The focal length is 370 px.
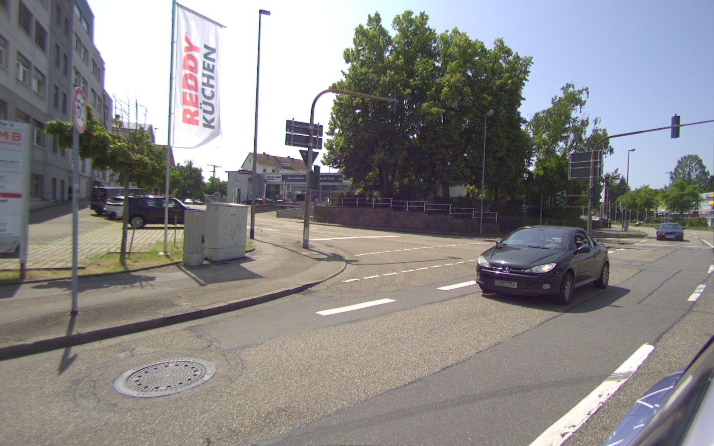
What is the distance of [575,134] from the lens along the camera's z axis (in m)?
38.4

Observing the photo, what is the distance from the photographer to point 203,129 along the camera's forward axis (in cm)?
1132

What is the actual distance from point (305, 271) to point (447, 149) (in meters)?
26.1

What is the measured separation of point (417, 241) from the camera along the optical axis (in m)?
19.9

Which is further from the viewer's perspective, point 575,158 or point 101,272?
point 575,158

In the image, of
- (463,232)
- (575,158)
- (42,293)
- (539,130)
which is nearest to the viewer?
(42,293)

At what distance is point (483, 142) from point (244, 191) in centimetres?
4918

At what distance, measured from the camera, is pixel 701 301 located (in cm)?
680

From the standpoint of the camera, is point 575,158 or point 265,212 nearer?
point 575,158

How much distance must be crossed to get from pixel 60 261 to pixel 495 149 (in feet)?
104

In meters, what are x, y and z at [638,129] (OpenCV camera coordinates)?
(15.99, -4.81, 20.64)

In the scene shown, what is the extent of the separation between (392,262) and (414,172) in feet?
101

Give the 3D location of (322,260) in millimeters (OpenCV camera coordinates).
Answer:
(-930, 1271, 11749)

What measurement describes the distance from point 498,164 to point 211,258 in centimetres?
2961

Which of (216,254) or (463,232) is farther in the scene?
(463,232)

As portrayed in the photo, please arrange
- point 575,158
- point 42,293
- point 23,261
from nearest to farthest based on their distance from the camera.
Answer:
point 42,293, point 23,261, point 575,158

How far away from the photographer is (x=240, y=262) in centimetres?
998

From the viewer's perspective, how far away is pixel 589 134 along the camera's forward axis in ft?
120

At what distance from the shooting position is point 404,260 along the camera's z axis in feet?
40.5

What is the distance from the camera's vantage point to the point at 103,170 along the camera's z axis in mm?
8568

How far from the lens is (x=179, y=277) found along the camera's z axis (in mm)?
7618

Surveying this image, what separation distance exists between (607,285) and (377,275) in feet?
17.0

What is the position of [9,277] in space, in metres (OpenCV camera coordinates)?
(-6.47, 1.07, 6.98)
